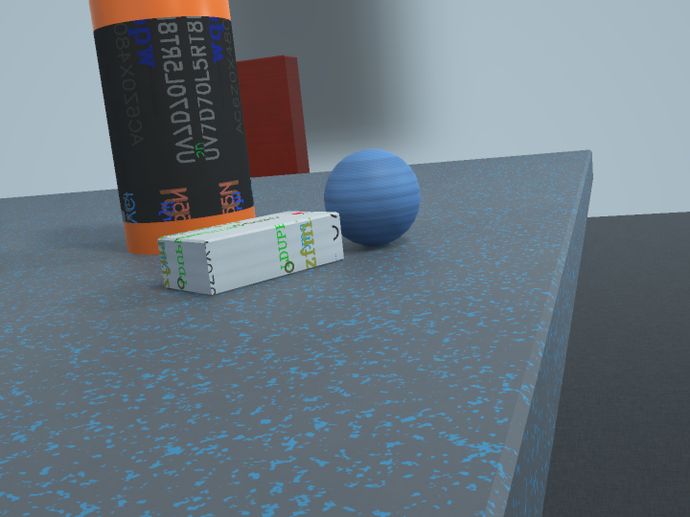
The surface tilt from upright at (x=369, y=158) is 59°.
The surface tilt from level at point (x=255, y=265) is 90°.
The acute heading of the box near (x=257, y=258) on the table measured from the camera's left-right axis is 44°.
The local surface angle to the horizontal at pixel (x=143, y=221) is 89°.
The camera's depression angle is 10°.
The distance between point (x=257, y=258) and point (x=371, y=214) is 5.6 cm.
